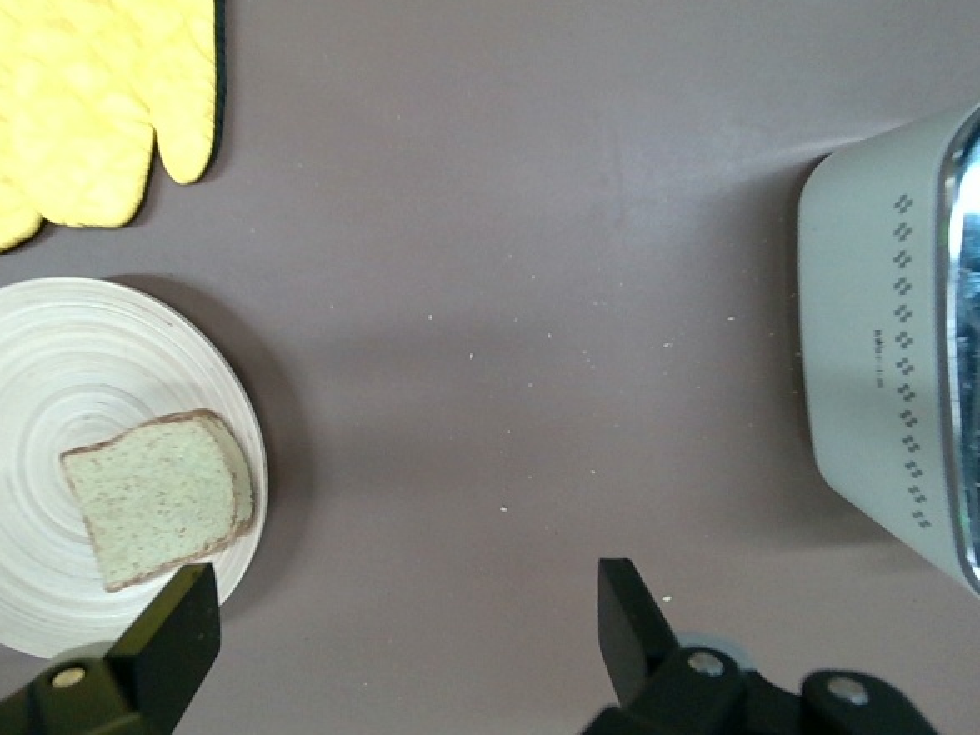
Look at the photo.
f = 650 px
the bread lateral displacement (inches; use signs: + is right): -8.2
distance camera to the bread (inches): 19.6
